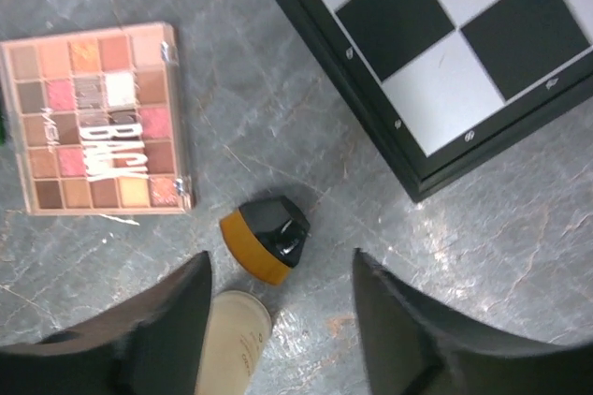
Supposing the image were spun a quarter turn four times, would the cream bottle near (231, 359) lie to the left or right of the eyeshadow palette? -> Right.
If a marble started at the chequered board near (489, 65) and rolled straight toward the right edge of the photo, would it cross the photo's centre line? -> No.
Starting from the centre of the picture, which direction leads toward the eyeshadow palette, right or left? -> Left.
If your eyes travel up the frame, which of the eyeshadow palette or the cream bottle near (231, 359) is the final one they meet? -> The eyeshadow palette.
